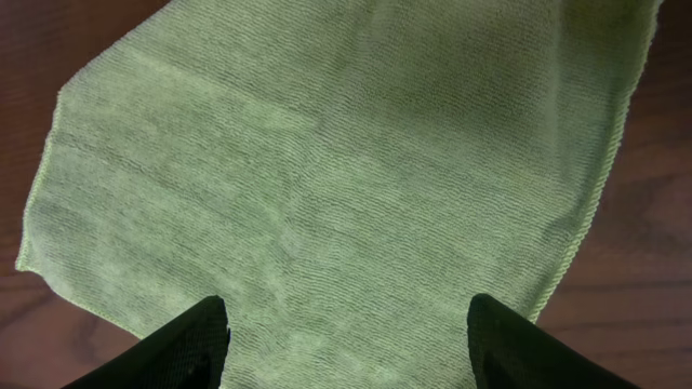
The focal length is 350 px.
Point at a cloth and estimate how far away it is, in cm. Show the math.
Location: (328, 161)
Opposite edges: (31, 193), (599, 193)
Size in pixels = 599 - 31 = 568 px
Actual size ≈ 32.9 cm
Distance = focal length × actual size / size in pixels = 350 × 32.9 / 568 = 20.3 cm
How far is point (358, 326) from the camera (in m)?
0.20
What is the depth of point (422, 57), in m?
0.18
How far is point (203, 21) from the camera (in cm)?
19.4
